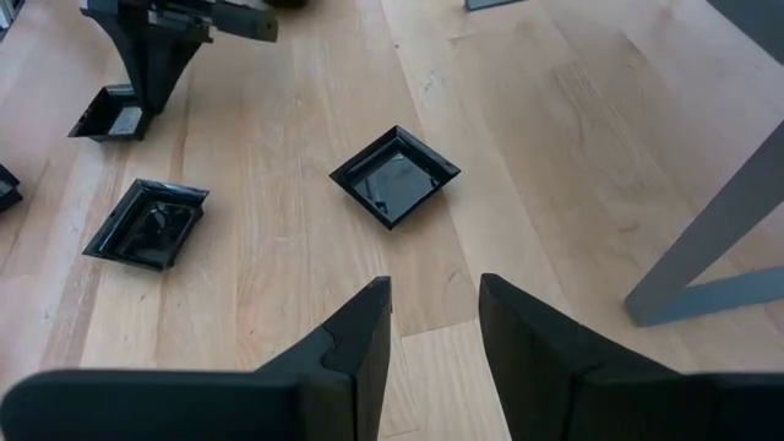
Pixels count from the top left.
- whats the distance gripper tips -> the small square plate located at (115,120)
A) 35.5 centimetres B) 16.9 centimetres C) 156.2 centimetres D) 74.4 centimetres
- A)
